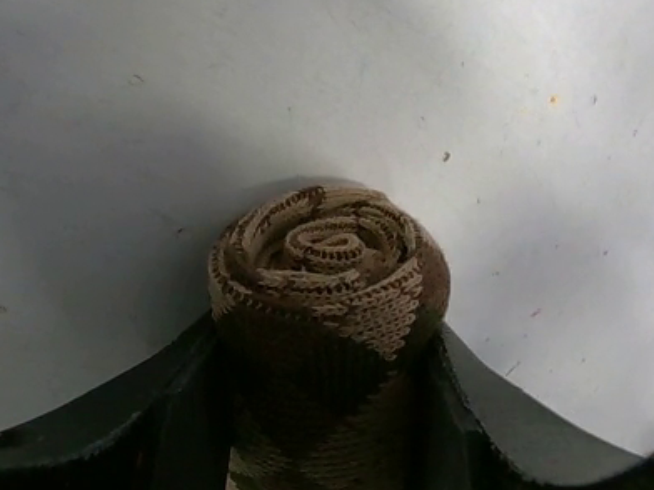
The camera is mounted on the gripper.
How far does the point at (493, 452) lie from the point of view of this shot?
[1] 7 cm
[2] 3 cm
[1]
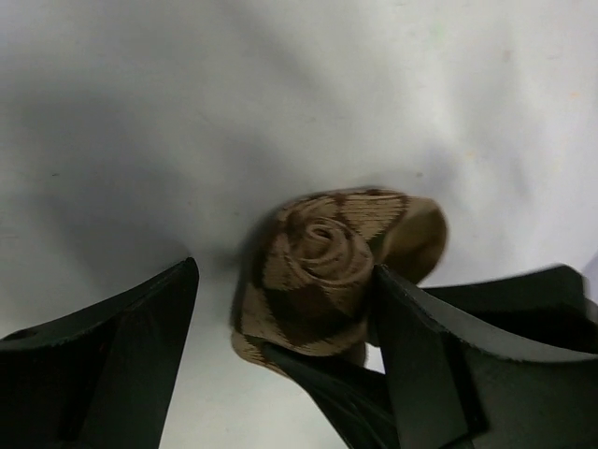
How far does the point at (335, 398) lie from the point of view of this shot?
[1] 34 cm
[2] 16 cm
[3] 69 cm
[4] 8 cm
[2]
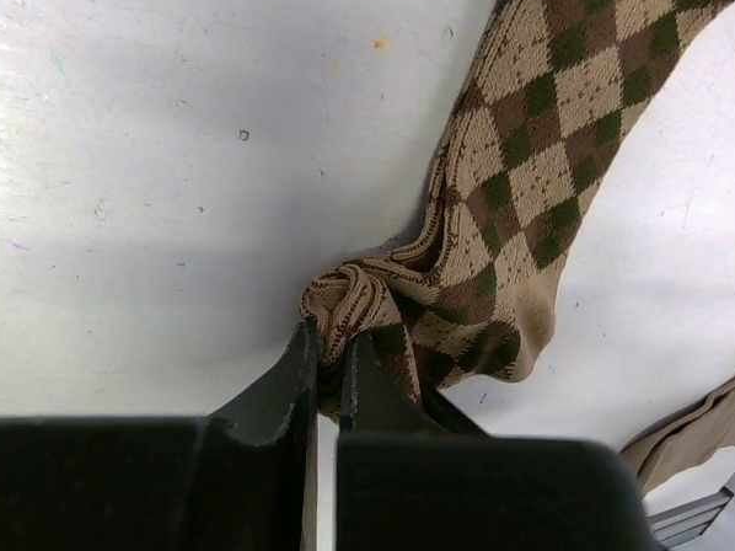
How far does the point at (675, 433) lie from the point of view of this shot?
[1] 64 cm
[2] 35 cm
[2]
